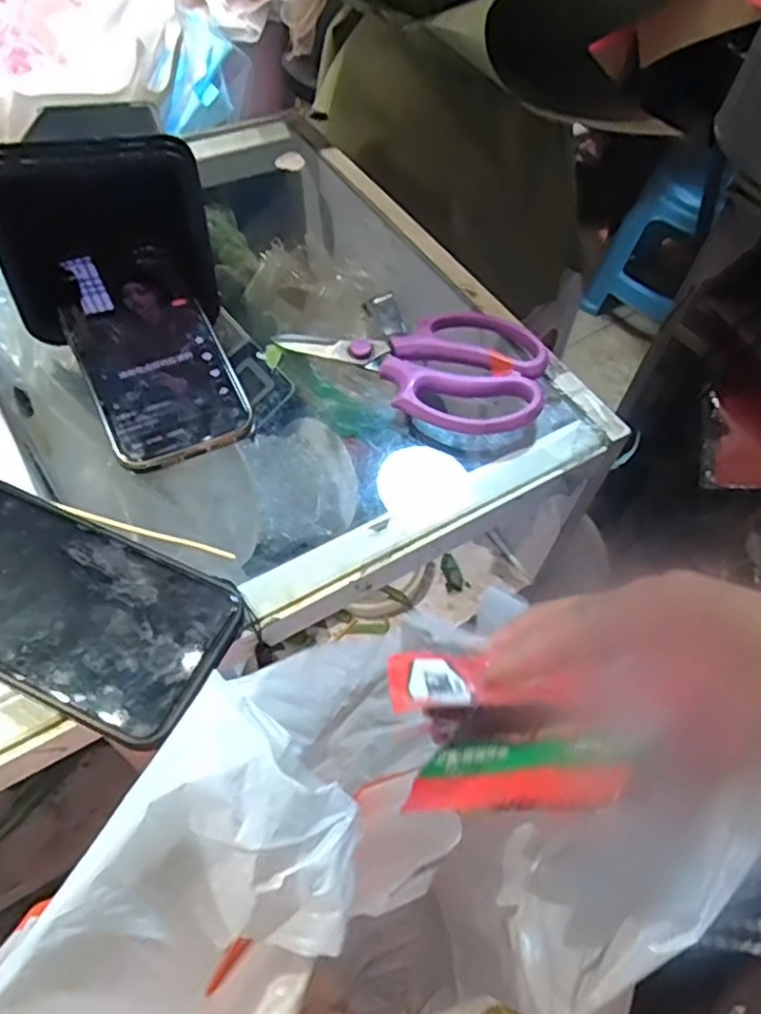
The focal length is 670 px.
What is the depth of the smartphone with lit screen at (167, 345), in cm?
37.0
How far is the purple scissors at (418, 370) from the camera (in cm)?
39.0
